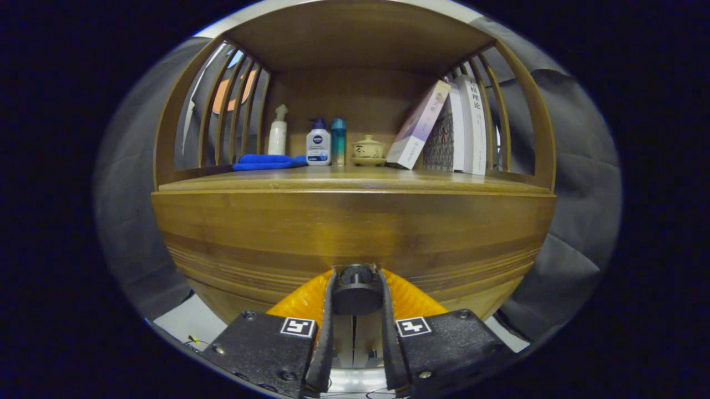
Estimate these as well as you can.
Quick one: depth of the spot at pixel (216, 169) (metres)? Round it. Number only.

0.25

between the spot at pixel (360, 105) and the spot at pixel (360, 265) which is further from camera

spot at pixel (360, 105)

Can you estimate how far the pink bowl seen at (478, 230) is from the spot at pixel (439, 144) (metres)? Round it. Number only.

Not in the image.

